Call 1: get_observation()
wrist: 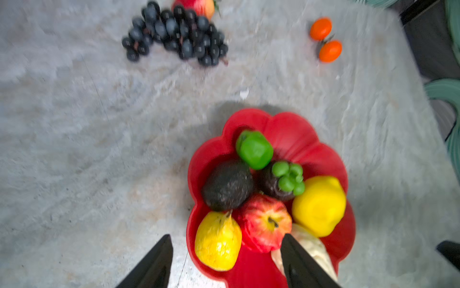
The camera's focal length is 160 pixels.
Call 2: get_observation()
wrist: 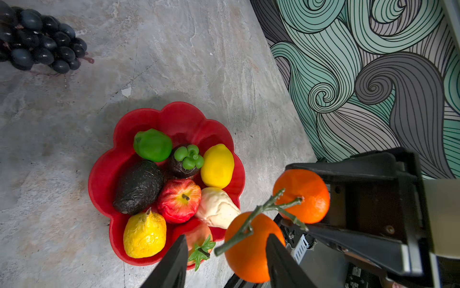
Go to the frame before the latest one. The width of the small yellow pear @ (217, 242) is 5 cm.
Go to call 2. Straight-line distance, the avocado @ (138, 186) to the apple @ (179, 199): 6 cm.
